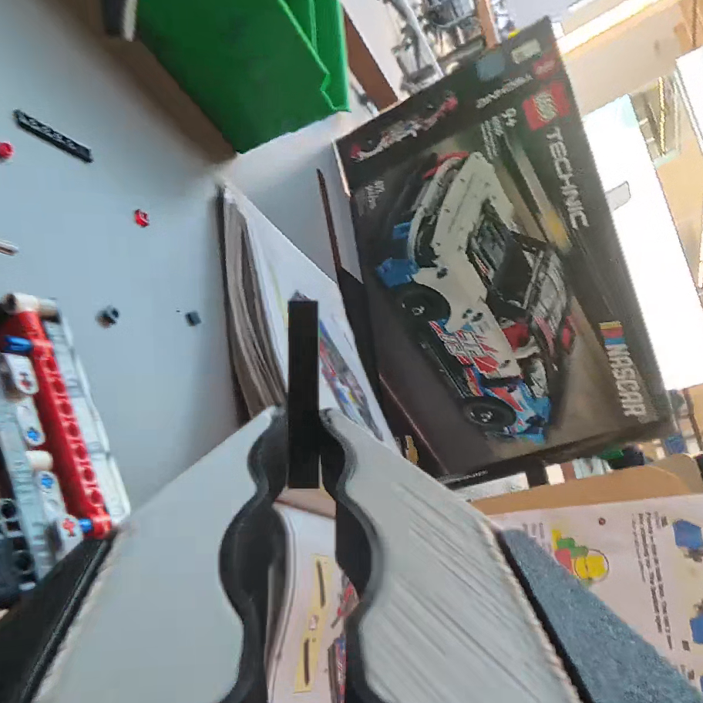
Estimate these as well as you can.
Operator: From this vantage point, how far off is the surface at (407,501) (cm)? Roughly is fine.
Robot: 10
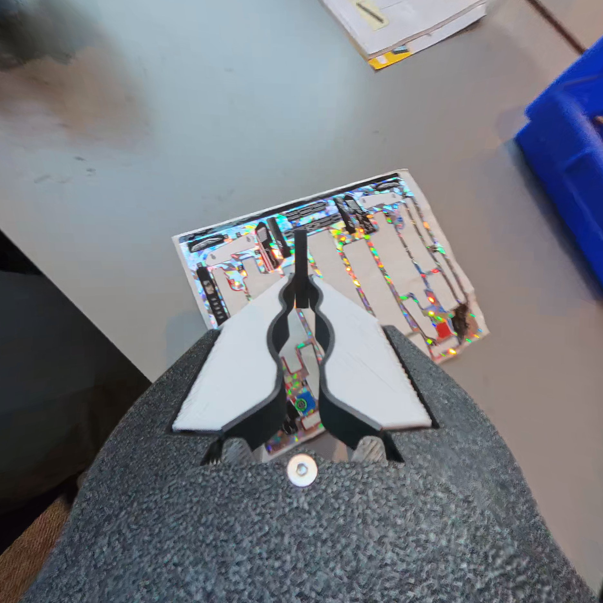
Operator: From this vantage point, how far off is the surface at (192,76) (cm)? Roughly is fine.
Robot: 21
